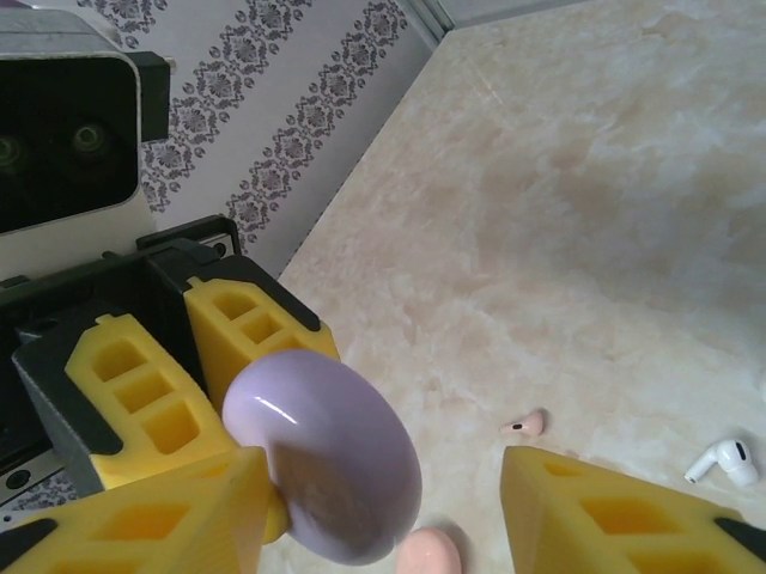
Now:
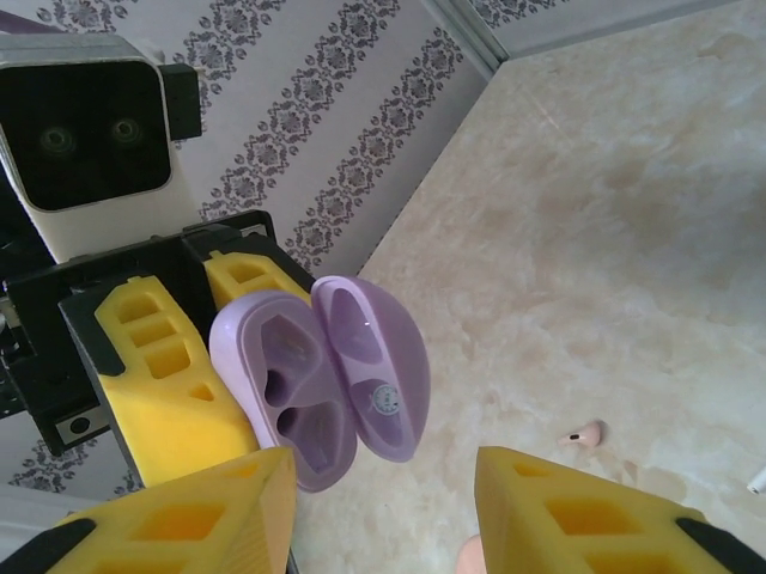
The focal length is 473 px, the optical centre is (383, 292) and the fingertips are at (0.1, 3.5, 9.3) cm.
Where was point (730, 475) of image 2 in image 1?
[668, 464]
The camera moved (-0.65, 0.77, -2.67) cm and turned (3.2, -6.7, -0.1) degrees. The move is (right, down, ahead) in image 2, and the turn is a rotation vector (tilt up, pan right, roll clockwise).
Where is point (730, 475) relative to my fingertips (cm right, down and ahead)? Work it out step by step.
Match in image 1: (668, 464)
Lens distortion: small
Without the rotation = (668, 464) rotated by (-3.2, 6.7, 0.1) degrees = (757, 511)
Disparity in y = 511 − 475 = 36 px
Pixels from centre = 511 − 292 = 219 px
Depth = (focal length × move down − pixels from centre × move ahead) ÷ disparity = (473 × 0.77 − 219 × (-2.67)) ÷ 36 = (364.21 − (-584.73)) ÷ 36 = 948.94 ÷ 36 = 26.4 cm
Right of the camera ≈ 19.7 cm
Down from the camera ≈ 10.4 cm
From the fingertips = (right, down, depth) − fingertips = (19.7, 10.4, 26.4) − (0.1, 3.5, 9.3) = (19.6, 6.9, 17.1) cm
Would closing now pinch that exact spot? no
